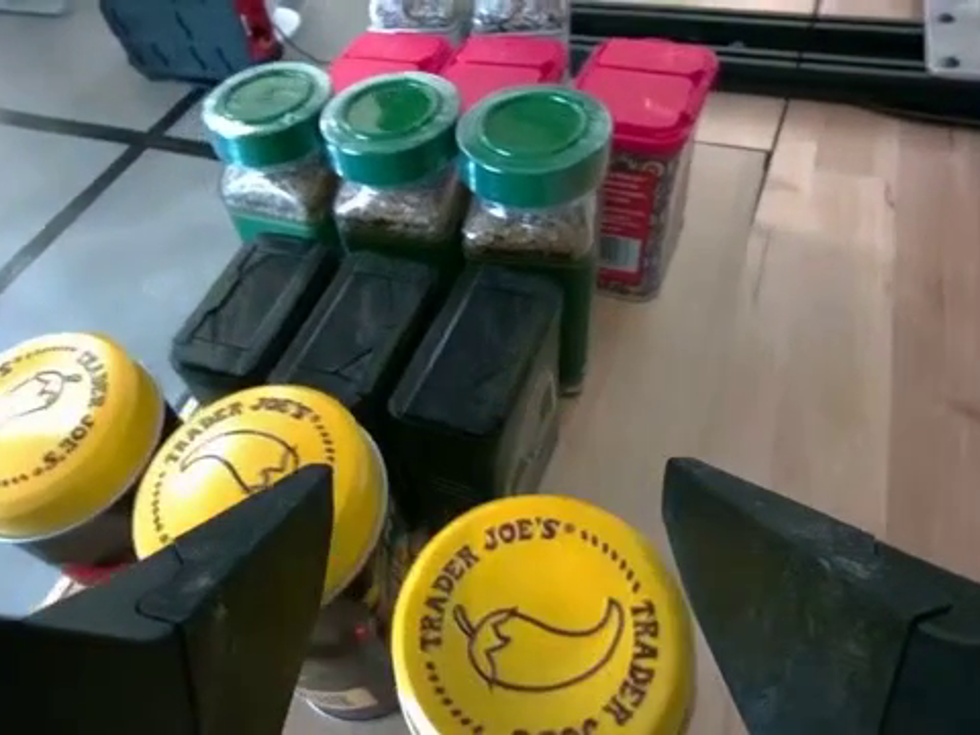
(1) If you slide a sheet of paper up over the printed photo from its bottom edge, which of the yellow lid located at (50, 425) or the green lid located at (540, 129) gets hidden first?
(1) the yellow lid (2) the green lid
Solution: (1)
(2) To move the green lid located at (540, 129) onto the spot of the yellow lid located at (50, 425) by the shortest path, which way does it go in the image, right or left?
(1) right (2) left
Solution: (2)
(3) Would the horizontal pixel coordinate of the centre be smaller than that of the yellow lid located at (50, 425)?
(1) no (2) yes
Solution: (1)
